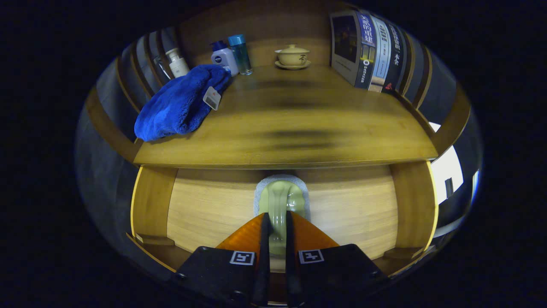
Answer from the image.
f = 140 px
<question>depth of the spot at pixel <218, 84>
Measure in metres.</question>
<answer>0.209 m or so.</answer>
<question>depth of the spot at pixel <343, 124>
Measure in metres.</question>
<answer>0.154 m or so.</answer>
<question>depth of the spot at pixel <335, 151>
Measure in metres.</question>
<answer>0.135 m or so.</answer>
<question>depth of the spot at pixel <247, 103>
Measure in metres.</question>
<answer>0.203 m or so.</answer>
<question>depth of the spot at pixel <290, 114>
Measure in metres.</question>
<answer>0.174 m or so.</answer>
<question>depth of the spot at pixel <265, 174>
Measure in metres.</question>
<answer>0.269 m or so.</answer>
